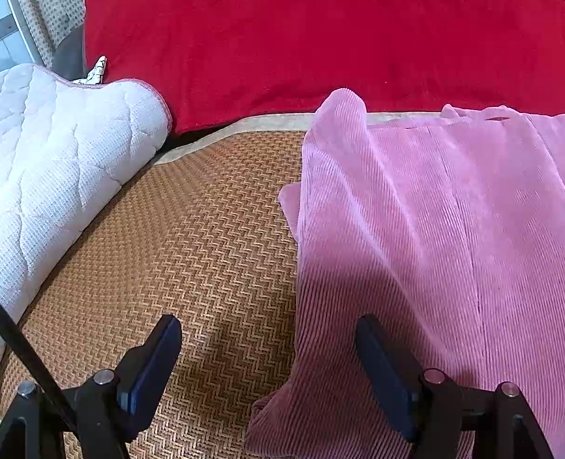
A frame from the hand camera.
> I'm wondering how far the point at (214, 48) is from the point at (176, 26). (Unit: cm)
10.4 cm.
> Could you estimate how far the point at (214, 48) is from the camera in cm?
40.7 cm.
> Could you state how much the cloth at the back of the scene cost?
The price of that cloth cannot be determined from the photograph.
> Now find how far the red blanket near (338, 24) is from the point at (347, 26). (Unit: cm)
1.3 cm.
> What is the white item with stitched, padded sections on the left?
A quilted fabric item.
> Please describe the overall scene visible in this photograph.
Several fabric items lie on and around a brown surface with a woven zigzag pattern and a pale border. A ribbed textile is draped on the right, a plain cloth extends across the back, and a quilted item rests on the left. Two dark gripper-like parts are visible along the lower edge.
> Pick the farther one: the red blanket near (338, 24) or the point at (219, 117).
The point at (219, 117).
